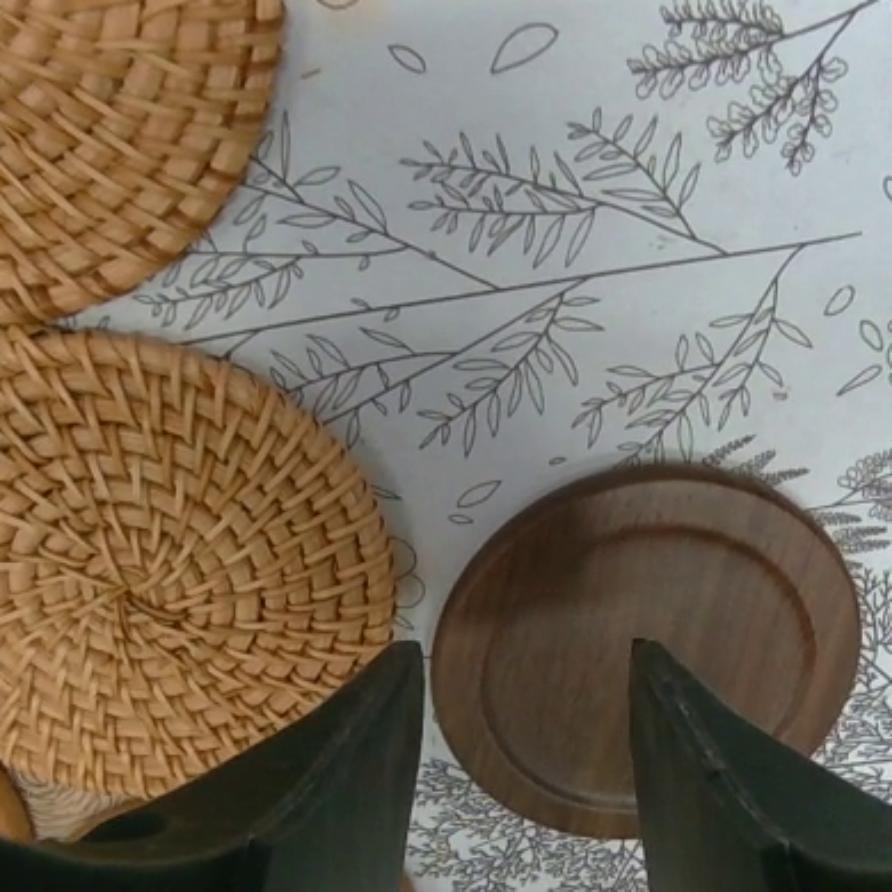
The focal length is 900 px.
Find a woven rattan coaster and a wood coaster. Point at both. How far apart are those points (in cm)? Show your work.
Woven rattan coaster: at (117, 559), depth ~ 16.4 cm
Wood coaster: at (694, 559), depth ~ 17.6 cm
Difference in the image plane ~ 10.8 cm
Depth difference = 17.6 - 16.4 = 1.2 cm
Straight-line distance = sqrt(difference in the image plane**2 + depth difference**2) = sqrt(10.8**2 + 1.2**2) = 10.9 cm
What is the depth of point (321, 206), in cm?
14.6
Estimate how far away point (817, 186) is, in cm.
15.3
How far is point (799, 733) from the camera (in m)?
0.20
